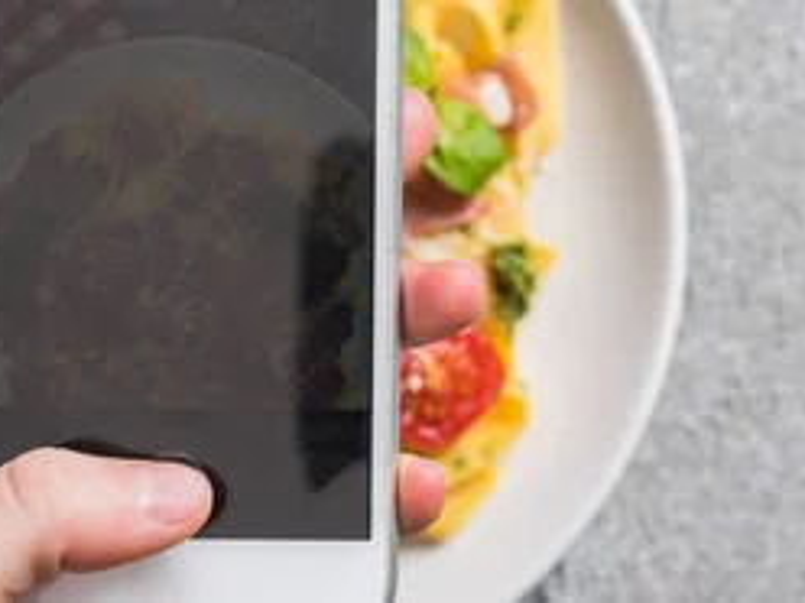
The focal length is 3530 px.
**I need the width of the red tomato slice at 446,390.**
1.3 inches

